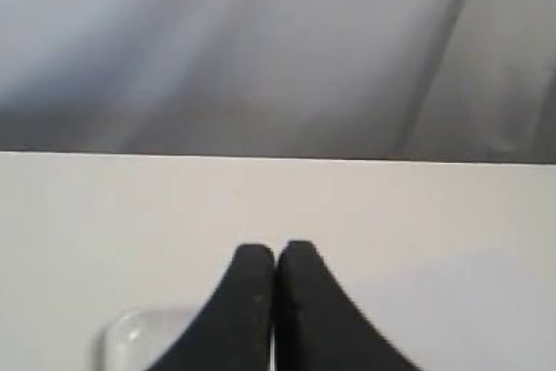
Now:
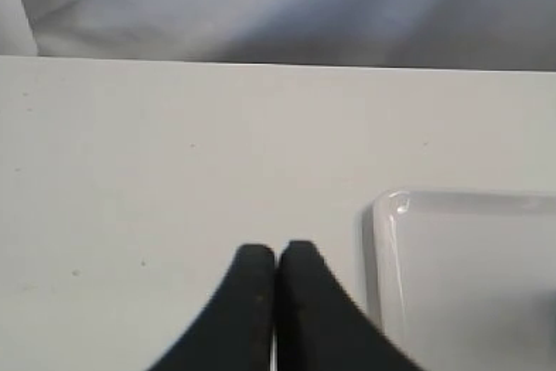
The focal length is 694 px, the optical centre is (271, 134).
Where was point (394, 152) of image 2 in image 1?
[132, 259]
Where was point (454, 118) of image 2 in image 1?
[194, 213]
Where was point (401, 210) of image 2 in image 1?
[133, 335]
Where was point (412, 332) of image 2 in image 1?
out of view
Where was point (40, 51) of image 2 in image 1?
out of view
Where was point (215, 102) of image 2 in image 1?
out of view
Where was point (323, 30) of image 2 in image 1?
[72, 100]
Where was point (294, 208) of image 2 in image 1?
[22, 340]
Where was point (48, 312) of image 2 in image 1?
out of view
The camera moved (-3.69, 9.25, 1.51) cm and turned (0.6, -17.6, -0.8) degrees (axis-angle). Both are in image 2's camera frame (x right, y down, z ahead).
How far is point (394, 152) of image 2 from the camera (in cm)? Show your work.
Same point in image 1: (132, 259)
Lens distortion: small
Corrected for the turn = (132, 259) rotated by (-0.6, 17.6, 0.8) degrees = (345, 264)
Shift in y = 264 - 152 = 112 px
Pixels from centre = 264 - 134 = 130 px
Depth = (focal length × move down - pixels from centre × move ahead) / shift = (694 × 9.25 - 130 × 1.51) / 112 = (6419.5 - 196.3) / 112 = 6223.2 / 112 = 55.6 cm
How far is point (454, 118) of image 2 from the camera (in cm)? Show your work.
Same point in image 1: (194, 213)
Lens distortion: small
Corrected for the turn = (194, 213) rotated by (-0.6, 17.6, 0.8) degrees = (408, 222)
Shift in y = 222 - 118 = 104 px
Pixels from centre = 222 - 134 = 88 px
Depth = (focal length × move down - pixels from centre × move ahead) / shift = (694 × 9.25 - 88 × 1.51) / 104 = (6419.5 - 132.88) / 104 = 6286.62 / 104 = 60.4 cm
